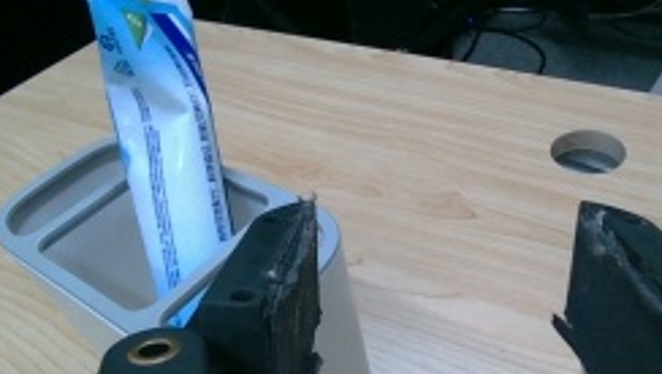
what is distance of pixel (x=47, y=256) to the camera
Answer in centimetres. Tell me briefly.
The distance from the camera to pixel (x=47, y=256) is 24.5 centimetres.
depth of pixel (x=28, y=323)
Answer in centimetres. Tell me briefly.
The distance between the lens and pixel (x=28, y=323) is 36.9 centimetres.
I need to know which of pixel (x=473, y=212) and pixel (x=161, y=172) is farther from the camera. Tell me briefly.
Measured from the camera, the farther of pixel (x=473, y=212) and pixel (x=161, y=172) is pixel (x=473, y=212).
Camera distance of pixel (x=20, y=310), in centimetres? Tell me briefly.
Looking through the camera, pixel (x=20, y=310) is about 38.0 centimetres away.
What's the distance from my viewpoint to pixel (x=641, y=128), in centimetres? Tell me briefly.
From where the picture was taken, pixel (x=641, y=128) is about 39.5 centimetres away.
